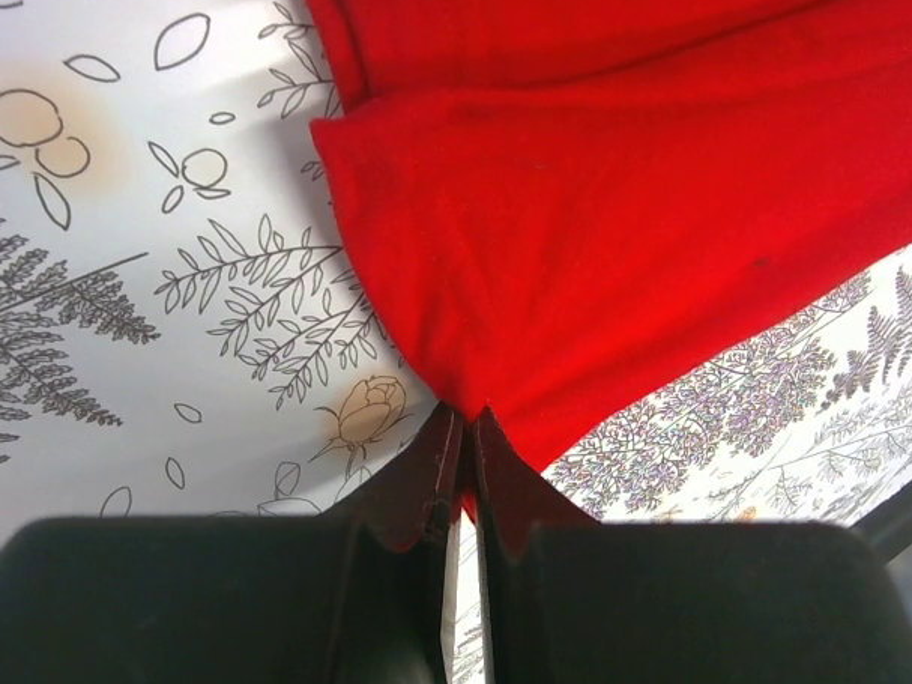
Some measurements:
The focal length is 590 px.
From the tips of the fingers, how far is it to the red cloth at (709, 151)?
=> 3.8 inches
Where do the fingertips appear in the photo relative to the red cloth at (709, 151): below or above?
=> below
